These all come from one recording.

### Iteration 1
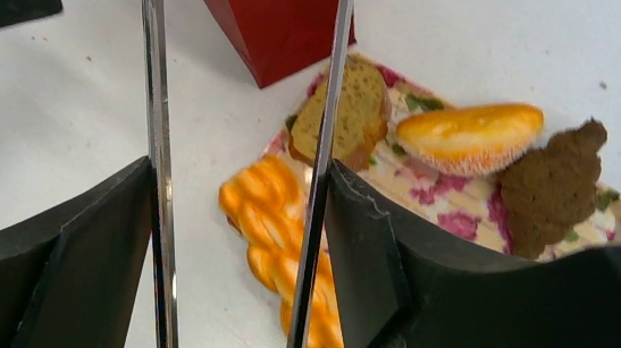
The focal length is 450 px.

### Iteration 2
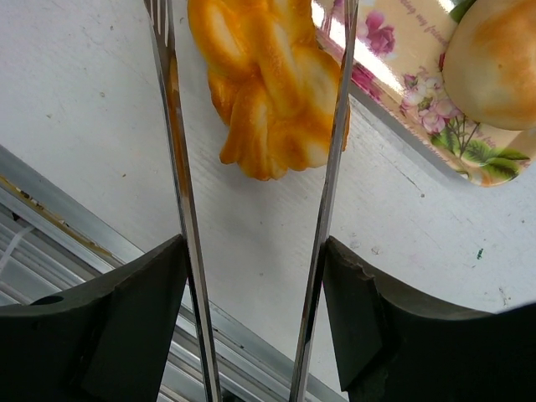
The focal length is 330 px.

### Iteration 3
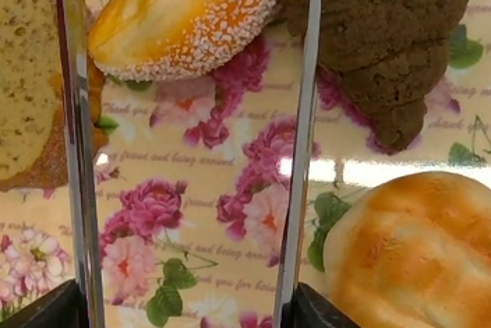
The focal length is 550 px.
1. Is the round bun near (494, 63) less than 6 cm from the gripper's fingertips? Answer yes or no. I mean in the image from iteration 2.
no
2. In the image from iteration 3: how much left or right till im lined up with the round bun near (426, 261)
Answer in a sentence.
The side offset from the fingertips to the round bun near (426, 261) works out to 8.5 cm right.
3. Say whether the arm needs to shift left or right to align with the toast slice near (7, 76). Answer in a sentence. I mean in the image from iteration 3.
In the photo, the toast slice near (7, 76) is found to the left of the gripper.
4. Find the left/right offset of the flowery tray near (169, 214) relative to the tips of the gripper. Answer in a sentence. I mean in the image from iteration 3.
The off-center distance of the flowery tray near (169, 214) from the gripper centerline is 1.5 cm left.
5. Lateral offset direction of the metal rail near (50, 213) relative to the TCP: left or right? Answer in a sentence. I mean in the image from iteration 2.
To bring the tool in line with the metal rail near (50, 213), nudge it left.
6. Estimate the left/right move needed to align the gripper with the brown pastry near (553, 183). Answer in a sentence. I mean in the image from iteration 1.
Measured left/right from the fingertips, the brown pastry near (553, 183) sits 23.4 cm right.
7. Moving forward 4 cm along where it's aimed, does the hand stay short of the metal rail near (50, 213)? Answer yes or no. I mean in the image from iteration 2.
yes
